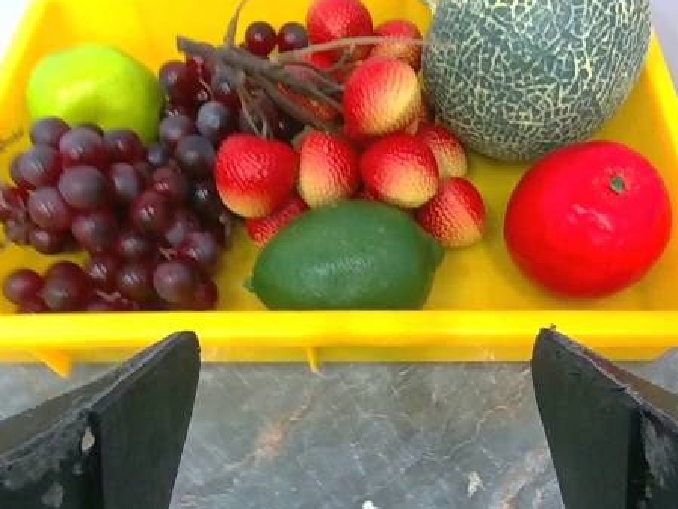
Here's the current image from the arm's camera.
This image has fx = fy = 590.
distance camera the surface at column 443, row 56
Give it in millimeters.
298 mm
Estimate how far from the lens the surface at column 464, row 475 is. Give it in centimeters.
26.4 cm
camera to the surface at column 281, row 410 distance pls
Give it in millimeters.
288 mm
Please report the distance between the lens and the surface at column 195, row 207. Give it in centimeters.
31.2 cm
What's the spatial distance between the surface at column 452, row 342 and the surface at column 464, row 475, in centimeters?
7.0 cm
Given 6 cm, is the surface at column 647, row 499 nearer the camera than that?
No
